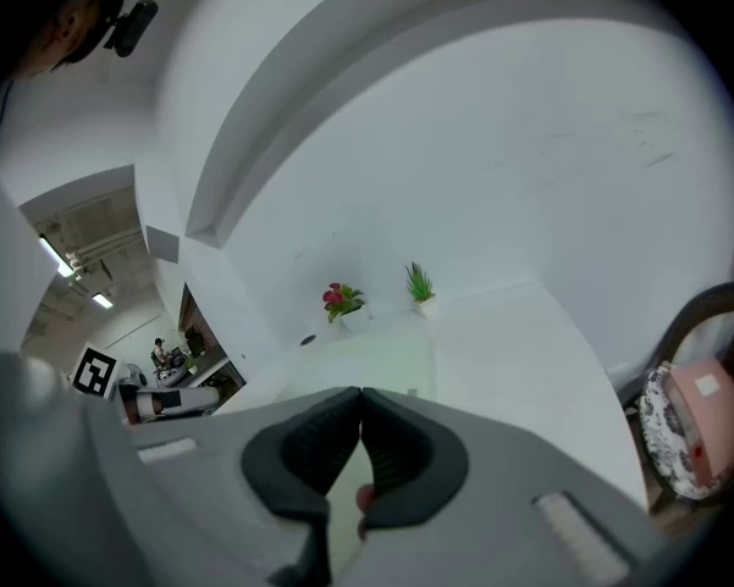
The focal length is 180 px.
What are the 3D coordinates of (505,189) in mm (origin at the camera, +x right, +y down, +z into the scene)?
(285, -214, 302)

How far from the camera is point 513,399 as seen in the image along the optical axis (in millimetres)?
185

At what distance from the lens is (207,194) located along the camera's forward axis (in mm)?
592

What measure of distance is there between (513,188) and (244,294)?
121.7 centimetres

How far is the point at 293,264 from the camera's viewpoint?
65.5cm

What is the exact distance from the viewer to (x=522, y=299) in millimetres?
326

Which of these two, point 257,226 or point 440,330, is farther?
point 257,226

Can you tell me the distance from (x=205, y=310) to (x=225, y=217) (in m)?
0.58

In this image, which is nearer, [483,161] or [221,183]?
[483,161]

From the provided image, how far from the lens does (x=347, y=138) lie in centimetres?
39.3

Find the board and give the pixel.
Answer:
[385,350]

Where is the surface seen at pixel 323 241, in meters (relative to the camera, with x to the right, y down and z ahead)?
(-0.136, -0.164, 0.553)

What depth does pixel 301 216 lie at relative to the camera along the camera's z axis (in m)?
0.55

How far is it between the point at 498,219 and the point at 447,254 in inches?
5.45

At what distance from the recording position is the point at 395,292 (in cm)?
51.4

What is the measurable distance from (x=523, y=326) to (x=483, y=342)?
80 mm

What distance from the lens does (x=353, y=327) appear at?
534 mm

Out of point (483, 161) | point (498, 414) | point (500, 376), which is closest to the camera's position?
point (498, 414)
